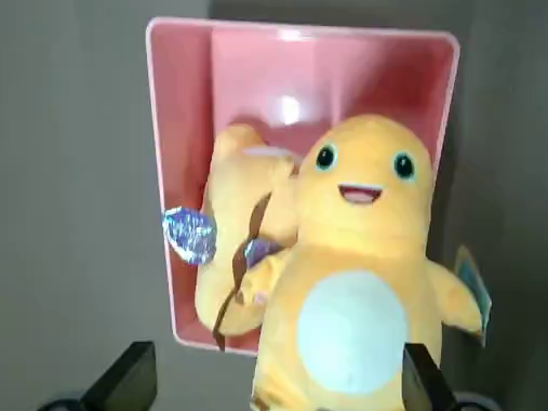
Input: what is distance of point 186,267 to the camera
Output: Looks like 439 millimeters.
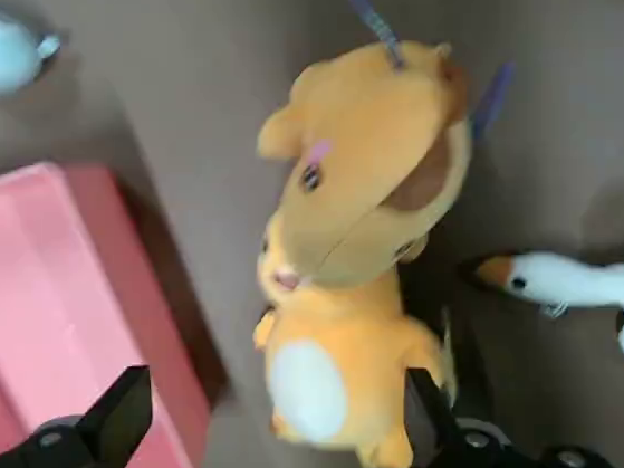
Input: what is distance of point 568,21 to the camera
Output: Looks like 390 millimeters.
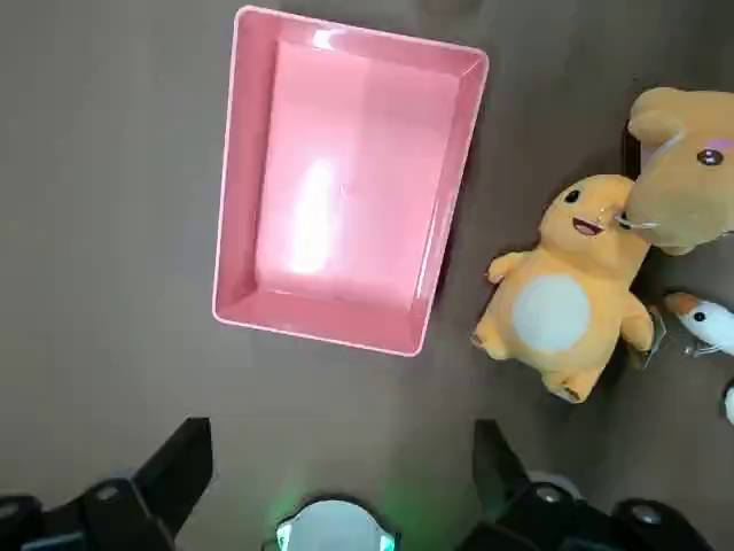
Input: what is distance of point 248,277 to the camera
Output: Looks like 573 millimeters.
